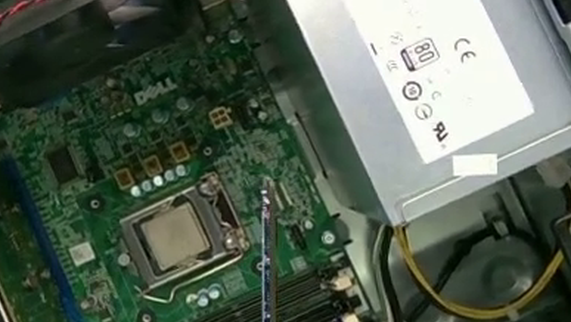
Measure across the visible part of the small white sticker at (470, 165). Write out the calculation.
Real size ≈ 1.5 cm
Opposite edges: (454, 167), (498, 163)
Apparent size = √((498 - 454)² + (167 - 163)²) = 44 px
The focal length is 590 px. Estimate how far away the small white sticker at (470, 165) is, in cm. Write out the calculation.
Depth = focal length · real size / apparent size = 590 · 1.5 / 44 = 20.1 cm
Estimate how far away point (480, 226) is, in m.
0.350
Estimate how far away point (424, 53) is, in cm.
20.4
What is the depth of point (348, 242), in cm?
35.3
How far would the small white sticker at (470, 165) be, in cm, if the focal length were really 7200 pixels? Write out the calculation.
Depth = focal length · real size / apparent size = 7200 · 1.5 / 44 = 245.5 cm
